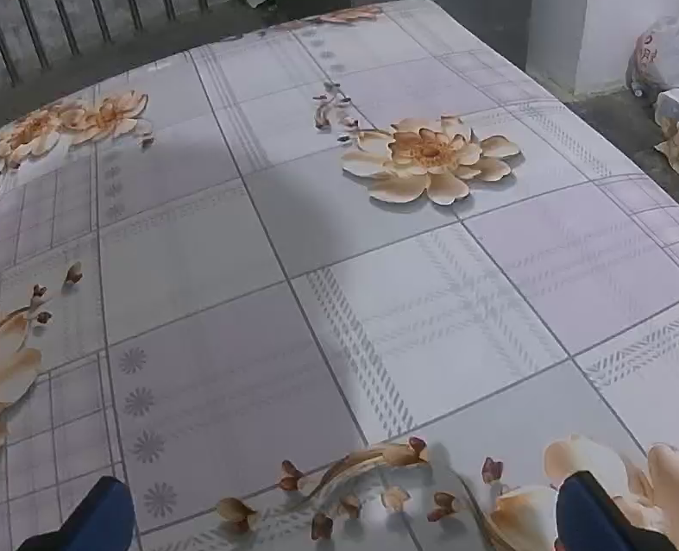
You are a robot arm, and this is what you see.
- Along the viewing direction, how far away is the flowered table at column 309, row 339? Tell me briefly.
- Around 9.4 inches.
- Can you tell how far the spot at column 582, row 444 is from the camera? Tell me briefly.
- Somewhere near 7.4 inches.
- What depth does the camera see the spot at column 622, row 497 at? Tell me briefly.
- Estimated at 6.6 inches.
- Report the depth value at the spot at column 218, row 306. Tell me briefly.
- 10.1 inches from the camera.
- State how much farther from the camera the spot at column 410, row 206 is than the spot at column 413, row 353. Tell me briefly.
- By about 2.7 inches.
